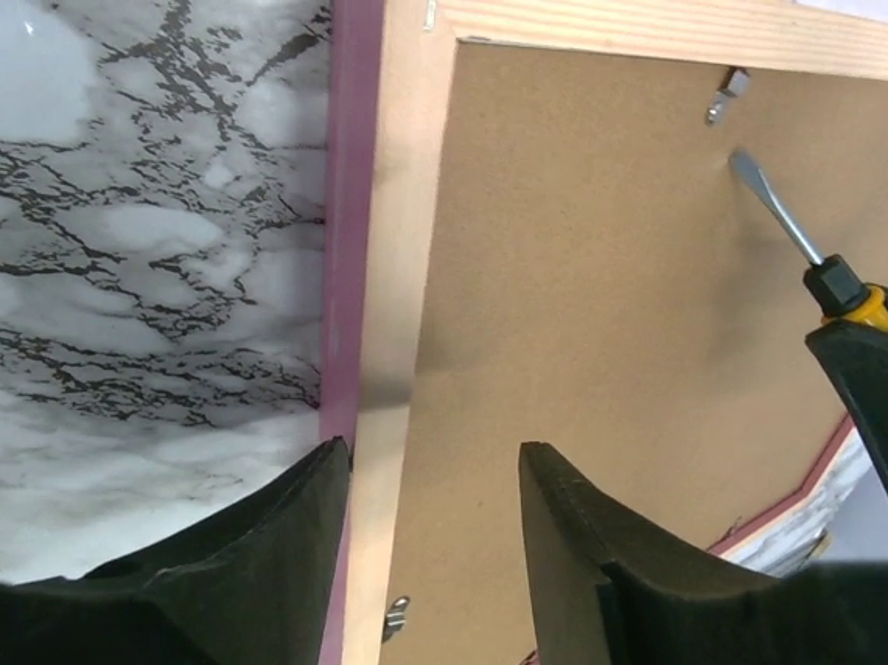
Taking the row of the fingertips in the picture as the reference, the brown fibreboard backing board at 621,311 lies above it.
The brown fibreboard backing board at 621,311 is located 3.5 inches from the end effector's fingertips.
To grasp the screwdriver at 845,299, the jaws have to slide right.
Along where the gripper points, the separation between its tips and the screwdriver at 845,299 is 2.3 inches.
